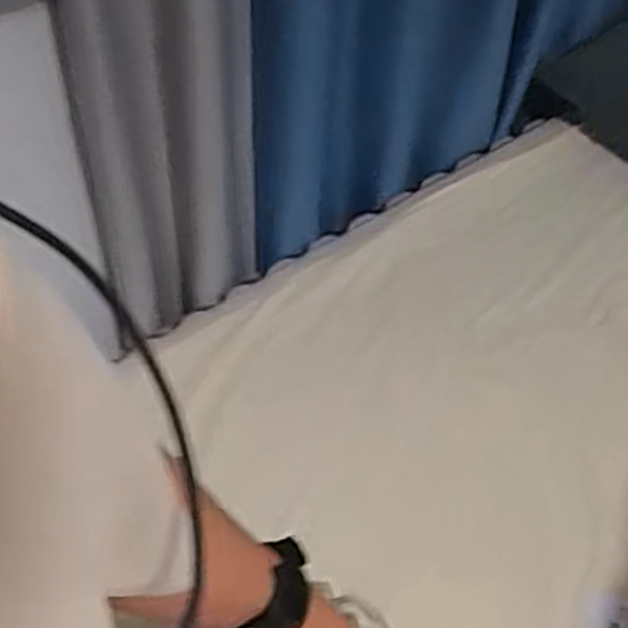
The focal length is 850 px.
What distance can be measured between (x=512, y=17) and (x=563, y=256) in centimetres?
42.9

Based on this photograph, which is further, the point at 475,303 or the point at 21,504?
the point at 475,303

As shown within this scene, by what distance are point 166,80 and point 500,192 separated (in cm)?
66.3

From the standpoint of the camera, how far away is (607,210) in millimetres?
1540

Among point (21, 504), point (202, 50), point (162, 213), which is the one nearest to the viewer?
point (21, 504)

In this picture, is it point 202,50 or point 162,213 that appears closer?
point 202,50

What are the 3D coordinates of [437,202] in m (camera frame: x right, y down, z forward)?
(0.223, -0.200, 1.535)

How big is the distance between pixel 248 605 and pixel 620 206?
1257 mm

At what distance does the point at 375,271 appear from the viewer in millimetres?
1455

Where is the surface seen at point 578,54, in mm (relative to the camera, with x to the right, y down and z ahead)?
(501, -491, 1624)

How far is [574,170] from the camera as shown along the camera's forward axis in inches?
63.16

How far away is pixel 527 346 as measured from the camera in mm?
1384

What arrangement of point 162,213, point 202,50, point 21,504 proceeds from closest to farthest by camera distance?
point 21,504, point 202,50, point 162,213

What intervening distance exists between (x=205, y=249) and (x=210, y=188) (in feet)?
0.432

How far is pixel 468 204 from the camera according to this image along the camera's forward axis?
5.046ft

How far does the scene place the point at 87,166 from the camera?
4.432 feet

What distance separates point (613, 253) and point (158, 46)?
33.20 inches

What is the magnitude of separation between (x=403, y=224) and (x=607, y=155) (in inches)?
17.34

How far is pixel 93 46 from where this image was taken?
1.112 m

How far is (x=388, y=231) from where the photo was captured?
1504 millimetres

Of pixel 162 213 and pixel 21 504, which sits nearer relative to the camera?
pixel 21 504

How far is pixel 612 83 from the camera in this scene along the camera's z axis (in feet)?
5.374

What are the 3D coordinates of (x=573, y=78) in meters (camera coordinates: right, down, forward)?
(0.493, -0.448, 1.629)
